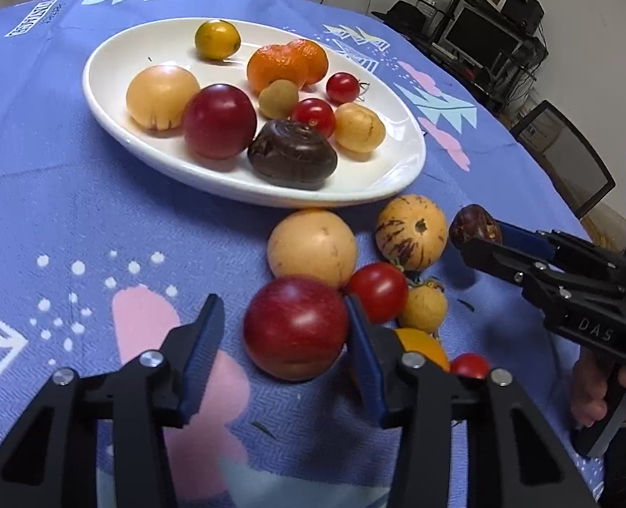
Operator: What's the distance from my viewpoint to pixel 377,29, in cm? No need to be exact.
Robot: 48
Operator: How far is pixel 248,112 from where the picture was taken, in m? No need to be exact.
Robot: 0.14
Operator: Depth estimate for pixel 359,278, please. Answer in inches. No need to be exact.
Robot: 5
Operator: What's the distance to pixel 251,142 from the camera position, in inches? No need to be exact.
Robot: 6
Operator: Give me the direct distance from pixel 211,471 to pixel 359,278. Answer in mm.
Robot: 101
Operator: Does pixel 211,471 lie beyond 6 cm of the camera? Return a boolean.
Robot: true
